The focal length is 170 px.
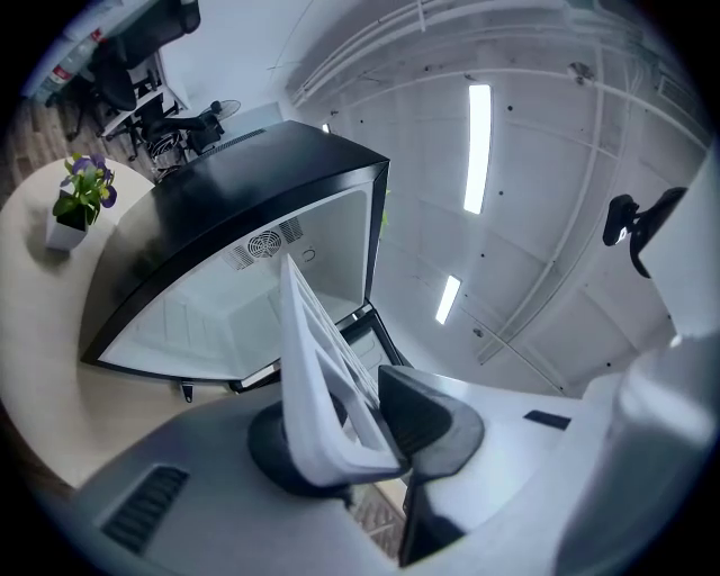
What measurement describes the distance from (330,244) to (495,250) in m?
2.76

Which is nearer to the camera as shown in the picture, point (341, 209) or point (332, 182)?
point (332, 182)

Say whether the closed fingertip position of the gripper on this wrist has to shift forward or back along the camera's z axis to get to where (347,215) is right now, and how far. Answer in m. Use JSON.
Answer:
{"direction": "forward", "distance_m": 0.139}

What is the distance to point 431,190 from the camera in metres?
2.60

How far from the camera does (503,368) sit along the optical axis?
8.815 feet

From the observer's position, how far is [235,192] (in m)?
0.12

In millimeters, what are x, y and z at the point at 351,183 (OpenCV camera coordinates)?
(-9, -100, 150)

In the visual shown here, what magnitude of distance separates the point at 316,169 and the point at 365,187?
0.06 m

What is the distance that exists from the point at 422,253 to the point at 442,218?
964mm

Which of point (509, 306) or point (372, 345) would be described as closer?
point (372, 345)

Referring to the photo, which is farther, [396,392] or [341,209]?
[341,209]

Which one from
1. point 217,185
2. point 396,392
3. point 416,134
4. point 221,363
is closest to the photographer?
point 396,392

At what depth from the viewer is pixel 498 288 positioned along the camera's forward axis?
7.705ft

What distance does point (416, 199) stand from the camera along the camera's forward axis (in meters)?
2.97

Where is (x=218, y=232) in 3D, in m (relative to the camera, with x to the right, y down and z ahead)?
(-0.109, -0.042, 0.105)

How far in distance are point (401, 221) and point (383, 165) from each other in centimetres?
379.7

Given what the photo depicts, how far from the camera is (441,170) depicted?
223.6cm

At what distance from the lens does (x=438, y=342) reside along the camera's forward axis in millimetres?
3873

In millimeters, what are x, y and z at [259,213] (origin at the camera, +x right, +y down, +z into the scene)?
(-80, -58, 117)

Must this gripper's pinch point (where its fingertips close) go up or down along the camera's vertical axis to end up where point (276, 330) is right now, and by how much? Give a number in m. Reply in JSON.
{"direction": "down", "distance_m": 0.072}

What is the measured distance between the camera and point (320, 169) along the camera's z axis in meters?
0.13

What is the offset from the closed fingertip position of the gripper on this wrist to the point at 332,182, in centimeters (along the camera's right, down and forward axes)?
(-3.3, -14.6, 2.7)

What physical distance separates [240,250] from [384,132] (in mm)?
3741

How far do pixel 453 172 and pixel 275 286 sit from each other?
289.4cm

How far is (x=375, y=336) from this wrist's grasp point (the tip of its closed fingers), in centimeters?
39.1

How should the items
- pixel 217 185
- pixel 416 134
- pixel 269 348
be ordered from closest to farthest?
pixel 217 185, pixel 269 348, pixel 416 134

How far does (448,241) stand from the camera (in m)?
2.84
